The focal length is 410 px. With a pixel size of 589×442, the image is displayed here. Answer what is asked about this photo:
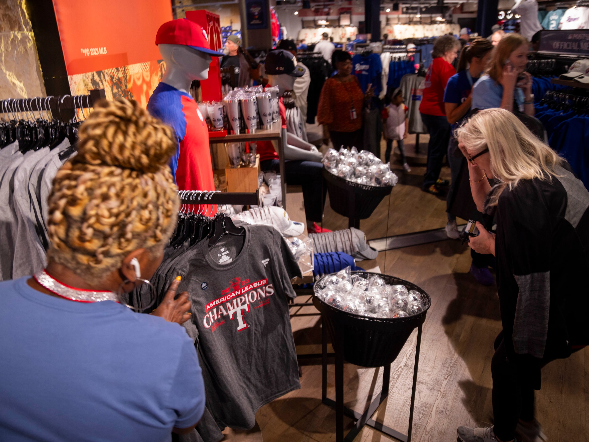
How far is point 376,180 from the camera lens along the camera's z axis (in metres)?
3.16

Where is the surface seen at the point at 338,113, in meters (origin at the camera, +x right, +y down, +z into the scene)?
(0.55, -1.34, 5.06)

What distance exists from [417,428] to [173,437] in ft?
4.62

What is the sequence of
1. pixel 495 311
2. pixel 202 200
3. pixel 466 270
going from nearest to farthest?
pixel 202 200 → pixel 495 311 → pixel 466 270

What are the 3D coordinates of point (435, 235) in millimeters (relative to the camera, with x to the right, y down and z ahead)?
(1568, 161, 4519)

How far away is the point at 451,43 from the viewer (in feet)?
15.8

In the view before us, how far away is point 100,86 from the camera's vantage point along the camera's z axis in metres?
2.48

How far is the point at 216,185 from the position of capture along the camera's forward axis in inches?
116

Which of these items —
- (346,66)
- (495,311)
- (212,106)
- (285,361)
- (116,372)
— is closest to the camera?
(116,372)

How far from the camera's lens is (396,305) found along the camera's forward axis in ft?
6.62

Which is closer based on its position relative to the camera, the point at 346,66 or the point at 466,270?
the point at 466,270

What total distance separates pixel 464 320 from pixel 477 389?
2.37 ft

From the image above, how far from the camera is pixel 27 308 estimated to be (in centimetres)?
77

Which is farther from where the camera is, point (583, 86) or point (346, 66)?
point (346, 66)

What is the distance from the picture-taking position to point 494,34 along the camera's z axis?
6.58 metres

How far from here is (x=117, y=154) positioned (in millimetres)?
812

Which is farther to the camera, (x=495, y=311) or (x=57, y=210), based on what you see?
(x=495, y=311)

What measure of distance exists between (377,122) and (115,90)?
340cm

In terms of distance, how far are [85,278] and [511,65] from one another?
3.35m

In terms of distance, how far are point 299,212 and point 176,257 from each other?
1.76 m

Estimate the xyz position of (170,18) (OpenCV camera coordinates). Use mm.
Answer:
(-1244, -2028, 4068)

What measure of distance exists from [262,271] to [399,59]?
698 centimetres

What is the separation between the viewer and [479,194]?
2102mm
